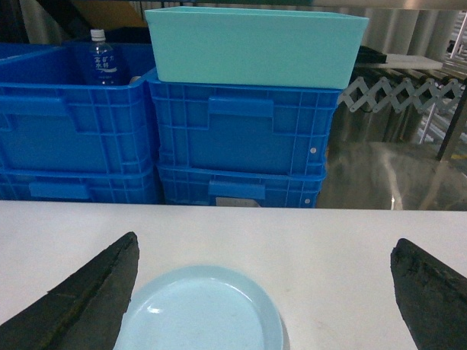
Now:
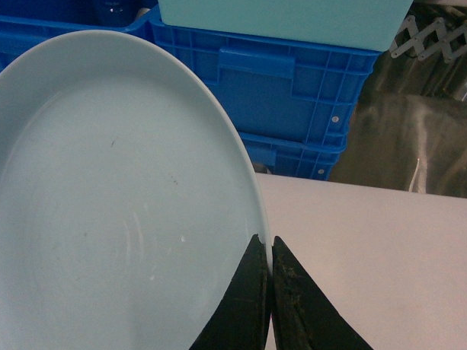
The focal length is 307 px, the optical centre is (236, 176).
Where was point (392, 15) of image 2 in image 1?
[346, 60]
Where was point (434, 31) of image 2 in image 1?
[381, 88]
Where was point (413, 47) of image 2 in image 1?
[367, 102]
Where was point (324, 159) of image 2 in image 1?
[308, 188]
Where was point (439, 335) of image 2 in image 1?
hidden
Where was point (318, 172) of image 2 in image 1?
[305, 202]
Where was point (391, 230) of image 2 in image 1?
[380, 243]
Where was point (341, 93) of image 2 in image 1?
[315, 126]
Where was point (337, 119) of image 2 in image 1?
[314, 150]
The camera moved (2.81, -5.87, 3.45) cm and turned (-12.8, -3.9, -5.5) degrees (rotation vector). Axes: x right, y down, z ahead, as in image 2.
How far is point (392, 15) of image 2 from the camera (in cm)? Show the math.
Match in image 1: (346, 60)
Lens distortion: small
Without the rotation = (346, 60) rotated by (12.8, 3.9, 5.5) degrees = (401, -18)
Parallax in y = -18 - 15 = -33 px
Pixels from centre = -18 - 176 = -194 px
Depth = (focal length * move down - pixels from centre * move ahead) / parallax = (307 * (-5.87) - (-194) * 3.45) / (-33) = (-1802.09 - (-669.3)) / (-33) = -1132.79 / (-33) = 34.3 cm
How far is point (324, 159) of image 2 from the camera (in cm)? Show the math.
Match in image 1: (308, 188)
Lens distortion: small
Without the rotation = (308, 188) rotated by (12.8, 3.9, 5.5) degrees = (333, 127)
Parallax in y = 127 - 159 = -32 px
Pixels from centre = 127 - 176 = -49 px
Depth = (focal length * move down - pixels from centre * move ahead) / parallax = (307 * (-5.87) - (-49) * 3.45) / (-32) = (-1802.09 - (-169.05)) / (-32) = -1633.04 / (-32) = 51.0 cm
